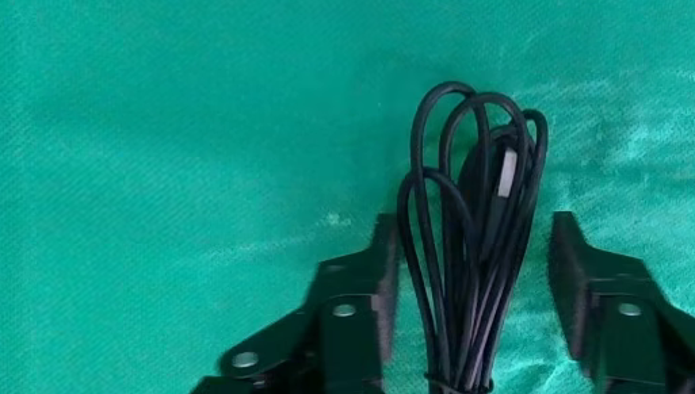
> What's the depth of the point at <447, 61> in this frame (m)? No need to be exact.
0.15 metres
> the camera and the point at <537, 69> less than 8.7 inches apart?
yes
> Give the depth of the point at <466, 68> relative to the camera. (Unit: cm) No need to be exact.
15 centimetres
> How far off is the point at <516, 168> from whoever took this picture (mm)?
150 millimetres
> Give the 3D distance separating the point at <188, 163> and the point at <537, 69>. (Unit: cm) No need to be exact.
9 centimetres
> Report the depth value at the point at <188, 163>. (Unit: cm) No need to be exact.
16 centimetres
